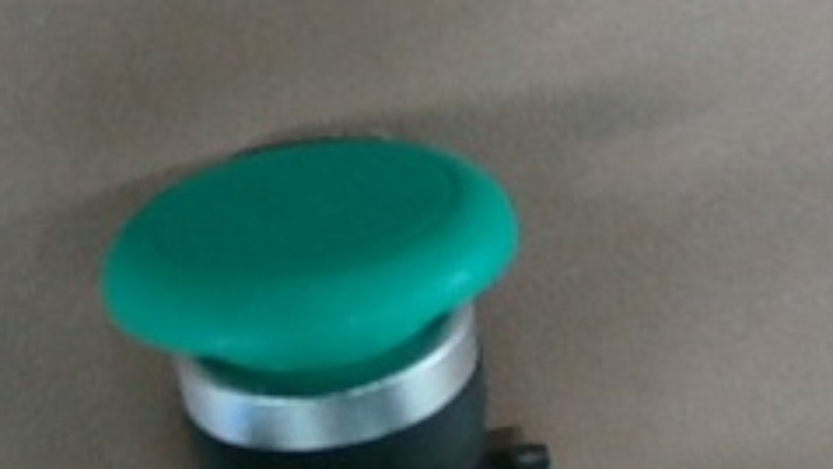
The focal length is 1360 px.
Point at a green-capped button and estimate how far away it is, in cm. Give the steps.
Position in the image: (295, 264)
Opposite edges: (106, 266), (505, 266)
Apparent size = 505 - 106 = 399 px
Actual size ≈ 3.7 cm
Depth = focal length * actual size / apparent size = 1360 * 3.7 / 399 = 12.6 cm
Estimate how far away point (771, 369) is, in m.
0.152
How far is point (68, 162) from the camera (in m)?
0.141
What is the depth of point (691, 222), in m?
0.147
